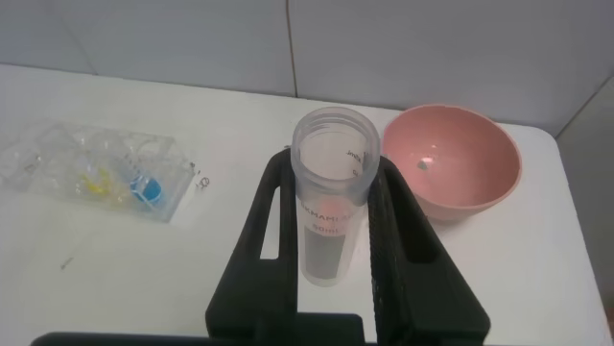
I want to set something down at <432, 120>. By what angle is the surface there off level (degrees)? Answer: 72 deg
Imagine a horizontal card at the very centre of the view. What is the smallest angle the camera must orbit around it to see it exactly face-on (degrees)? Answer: 37 deg
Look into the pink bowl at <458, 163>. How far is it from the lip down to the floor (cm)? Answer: 6.8 centimetres
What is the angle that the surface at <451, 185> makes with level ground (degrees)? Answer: 9 deg
